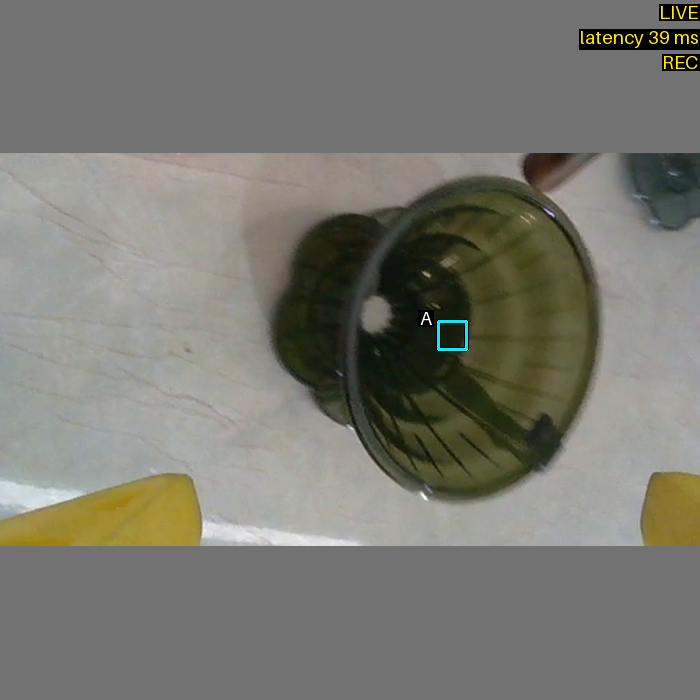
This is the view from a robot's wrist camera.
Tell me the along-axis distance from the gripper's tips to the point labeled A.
14 cm

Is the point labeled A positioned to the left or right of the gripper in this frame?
Right

